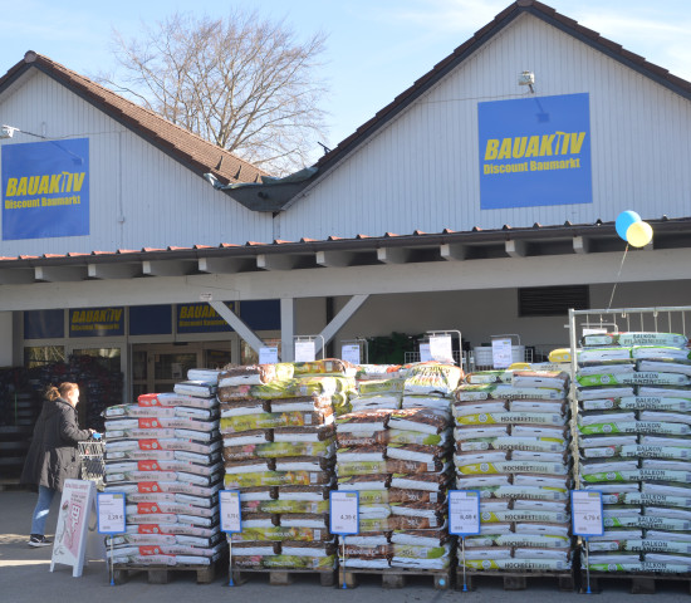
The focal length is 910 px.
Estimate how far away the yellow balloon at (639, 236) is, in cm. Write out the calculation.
Edge pixels: (639, 221), (639, 248)
Actual span ≈ 27.0 cm
Apparent span = 248 − 221 = 27 px
Distance = focal length × actual span ÷ apparent span = 910 × 27.0 ÷ 27 = 910.0 cm
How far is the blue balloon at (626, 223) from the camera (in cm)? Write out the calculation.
Edge pixels: (636, 212), (619, 236)
Actual span ≈ 30.7 cm
Apparent span = √((636 − 619)² + (236 − 212)²) = 29 px
Distance = focal length × actual span ÷ apparent span = 910 × 30.7 ÷ 29 = 963.3 cm
